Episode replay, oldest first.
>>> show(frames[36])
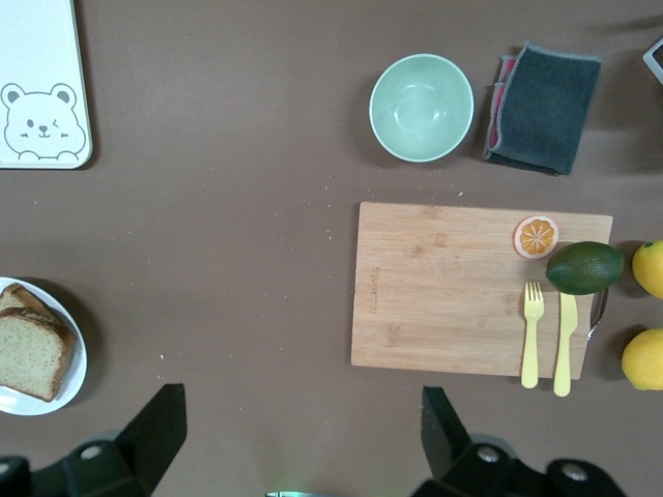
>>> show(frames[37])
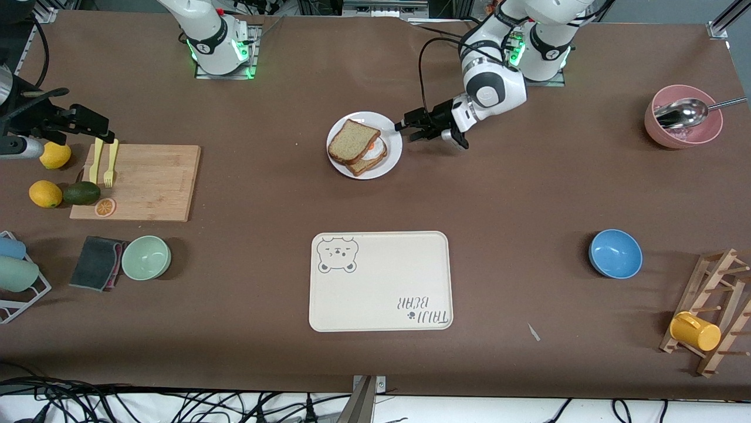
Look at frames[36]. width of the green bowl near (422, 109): 12cm.
